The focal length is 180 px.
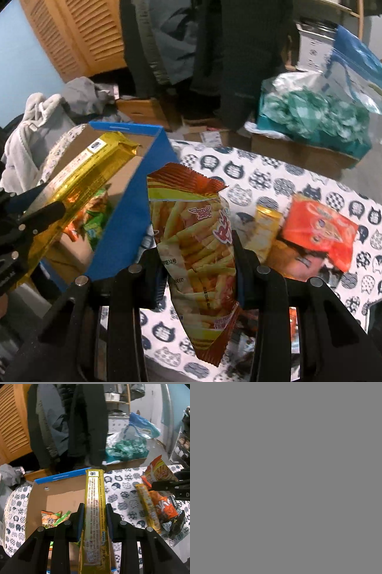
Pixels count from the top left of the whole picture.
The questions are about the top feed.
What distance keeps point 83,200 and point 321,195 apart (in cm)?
36.1

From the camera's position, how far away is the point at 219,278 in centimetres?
8.0

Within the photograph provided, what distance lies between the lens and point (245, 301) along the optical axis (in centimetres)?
6.4

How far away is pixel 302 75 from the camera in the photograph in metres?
0.379

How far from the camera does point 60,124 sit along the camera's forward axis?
510 mm

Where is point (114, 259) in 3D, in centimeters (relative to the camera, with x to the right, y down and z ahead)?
(-11.7, 10.2, 24.3)

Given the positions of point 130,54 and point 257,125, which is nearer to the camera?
point 257,125

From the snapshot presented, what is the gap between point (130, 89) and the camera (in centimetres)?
88.0

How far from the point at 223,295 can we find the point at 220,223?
0.122ft

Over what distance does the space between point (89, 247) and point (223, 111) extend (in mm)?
455

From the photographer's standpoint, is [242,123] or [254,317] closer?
[254,317]

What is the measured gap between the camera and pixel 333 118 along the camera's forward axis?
29.6cm

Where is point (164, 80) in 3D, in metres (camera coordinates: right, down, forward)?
(-0.093, -0.376, 0.536)

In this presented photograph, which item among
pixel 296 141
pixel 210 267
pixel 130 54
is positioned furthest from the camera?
pixel 130 54

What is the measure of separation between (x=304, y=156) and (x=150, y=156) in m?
0.414

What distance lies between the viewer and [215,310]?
0.079 metres

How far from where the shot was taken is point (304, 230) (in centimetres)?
22.3
